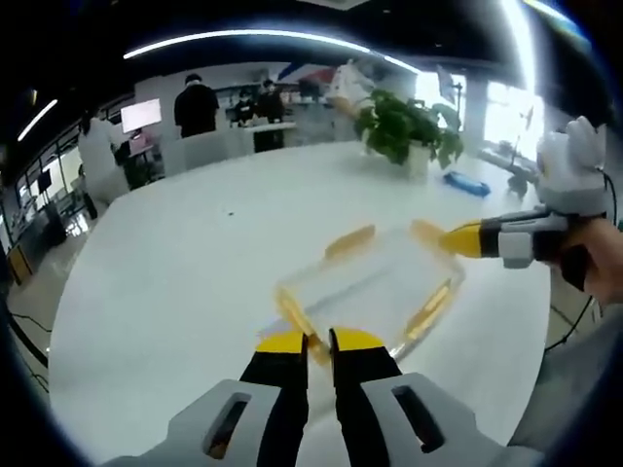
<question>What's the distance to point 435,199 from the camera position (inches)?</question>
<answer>18.8 inches</answer>
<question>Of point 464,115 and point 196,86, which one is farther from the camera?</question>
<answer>point 464,115</answer>
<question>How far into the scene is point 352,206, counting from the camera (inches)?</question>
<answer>17.1 inches</answer>
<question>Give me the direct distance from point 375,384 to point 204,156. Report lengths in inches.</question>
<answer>39.1 inches</answer>
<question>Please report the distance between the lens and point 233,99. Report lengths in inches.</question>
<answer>112.9 inches</answer>
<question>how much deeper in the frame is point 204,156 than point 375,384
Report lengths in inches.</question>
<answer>29.0 inches</answer>
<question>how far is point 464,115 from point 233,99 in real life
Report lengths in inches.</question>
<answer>167.5 inches</answer>
